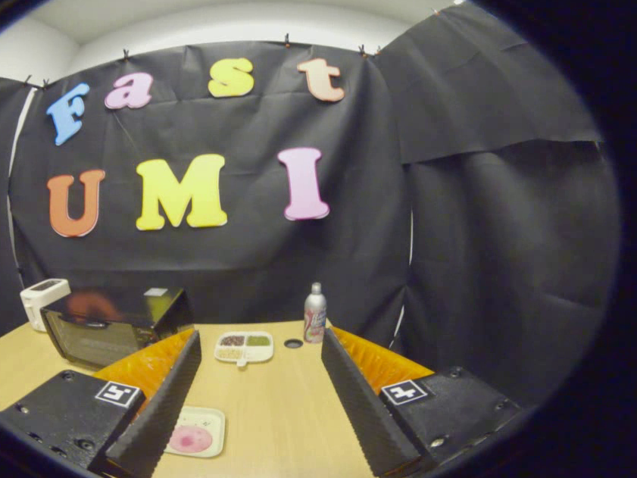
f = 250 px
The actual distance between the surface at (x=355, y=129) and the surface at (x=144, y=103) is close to 915 mm.
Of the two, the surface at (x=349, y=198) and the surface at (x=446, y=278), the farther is the surface at (x=349, y=198).
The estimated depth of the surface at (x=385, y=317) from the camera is 1035 mm.
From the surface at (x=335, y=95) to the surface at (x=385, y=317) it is 1135 mm.
